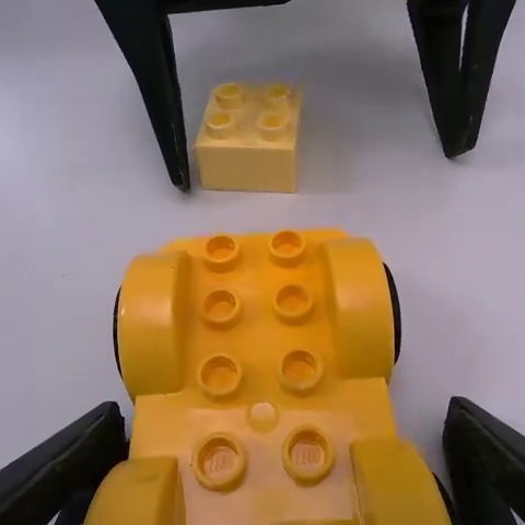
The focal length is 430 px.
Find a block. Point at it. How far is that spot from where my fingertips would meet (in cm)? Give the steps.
Where the fingertips would meet: at (285, 424), depth: about 9.5 cm
Block: at (248, 136), depth: about 13.8 cm
Forward = object depth - fingertip depth = 13.8 - 9.5 = 4.3 cm
Right of the fingertips: about -1.2 cm
Down from the fingertips: about -7.7 cm
Total distance = sqrt(forward^2 + right^2 + down^2) = sqrt(4.3^2 + (-1.2)^2 + (-7.7)^2) = 8.9 cm
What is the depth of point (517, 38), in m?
0.208
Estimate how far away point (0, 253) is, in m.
0.137
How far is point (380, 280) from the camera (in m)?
0.089
